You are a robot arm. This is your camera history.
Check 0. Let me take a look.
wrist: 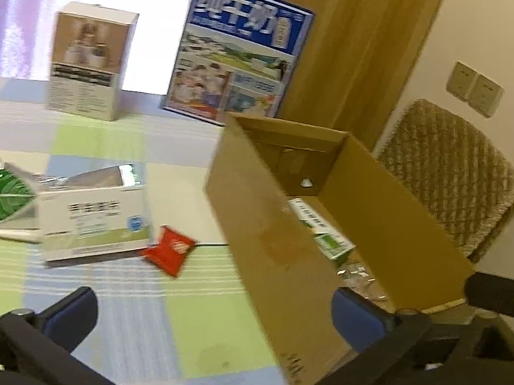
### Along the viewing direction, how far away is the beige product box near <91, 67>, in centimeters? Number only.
55.2

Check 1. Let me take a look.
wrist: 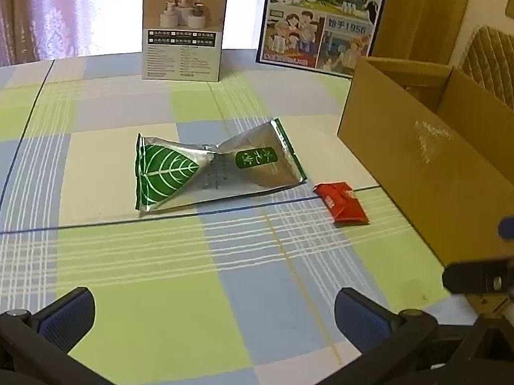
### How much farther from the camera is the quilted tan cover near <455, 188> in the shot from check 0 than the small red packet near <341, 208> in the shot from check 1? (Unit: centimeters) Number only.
36.0

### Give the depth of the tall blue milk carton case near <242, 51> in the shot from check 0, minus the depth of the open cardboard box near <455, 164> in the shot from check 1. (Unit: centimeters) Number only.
32.5

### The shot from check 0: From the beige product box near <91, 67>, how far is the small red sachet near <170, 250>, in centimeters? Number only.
34.7

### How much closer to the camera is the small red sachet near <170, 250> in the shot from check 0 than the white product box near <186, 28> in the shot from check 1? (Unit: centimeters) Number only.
12.6

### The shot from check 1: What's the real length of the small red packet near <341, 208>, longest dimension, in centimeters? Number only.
5.7

